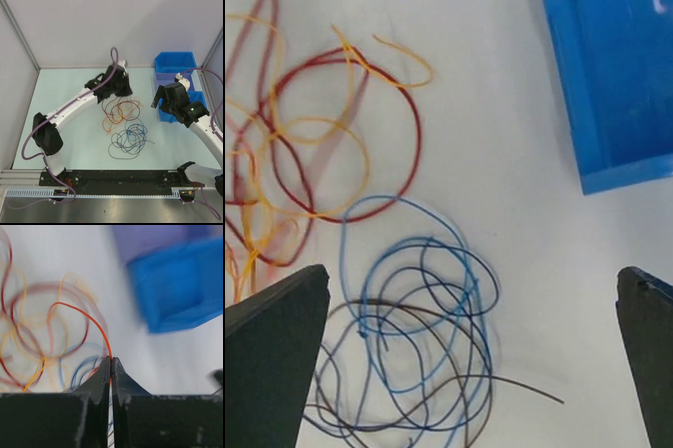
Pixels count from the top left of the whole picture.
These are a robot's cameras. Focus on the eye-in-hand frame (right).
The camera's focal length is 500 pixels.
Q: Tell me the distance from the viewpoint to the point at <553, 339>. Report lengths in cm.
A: 35.9 centimetres
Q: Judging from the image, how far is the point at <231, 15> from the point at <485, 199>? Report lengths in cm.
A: 27.0 centimetres
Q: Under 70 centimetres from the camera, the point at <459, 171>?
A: yes
